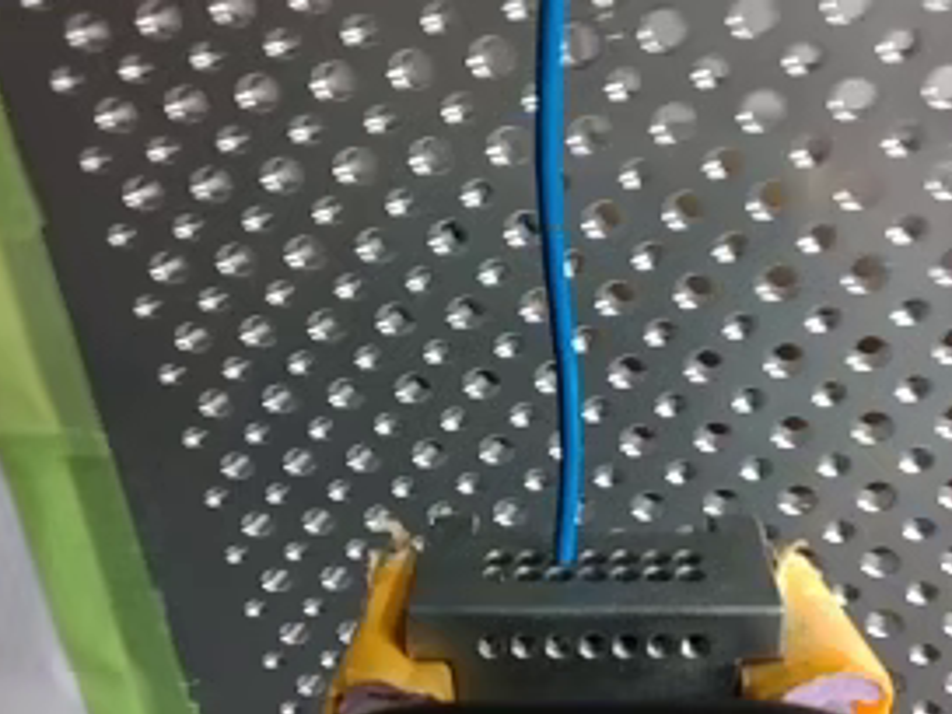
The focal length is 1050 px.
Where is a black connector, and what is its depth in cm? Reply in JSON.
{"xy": [593, 607], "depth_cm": 11.3}
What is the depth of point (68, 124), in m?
0.27
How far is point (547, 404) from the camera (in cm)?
28.3
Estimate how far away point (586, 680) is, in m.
0.12
